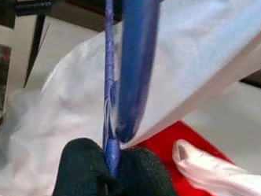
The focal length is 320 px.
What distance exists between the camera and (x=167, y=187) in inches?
2.83

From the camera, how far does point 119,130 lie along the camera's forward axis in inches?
3.18

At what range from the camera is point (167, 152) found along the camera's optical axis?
1.303 ft

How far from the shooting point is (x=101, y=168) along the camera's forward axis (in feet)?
0.243

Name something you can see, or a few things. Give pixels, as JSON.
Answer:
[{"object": "hanger", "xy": [135, 37]}]

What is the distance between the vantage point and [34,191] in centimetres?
28.1

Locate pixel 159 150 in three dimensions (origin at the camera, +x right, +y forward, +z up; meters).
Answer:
(0.035, 0.395, -0.065)

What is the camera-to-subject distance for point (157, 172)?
0.077m

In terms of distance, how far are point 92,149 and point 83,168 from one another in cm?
1.1

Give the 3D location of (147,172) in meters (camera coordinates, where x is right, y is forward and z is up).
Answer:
(0.004, 0.075, -0.018)

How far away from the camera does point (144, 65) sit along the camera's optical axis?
6.2cm

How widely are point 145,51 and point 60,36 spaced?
0.537 meters

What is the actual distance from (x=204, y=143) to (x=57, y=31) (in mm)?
330

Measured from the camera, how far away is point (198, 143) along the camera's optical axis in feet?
1.429

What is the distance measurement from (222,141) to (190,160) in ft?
0.429
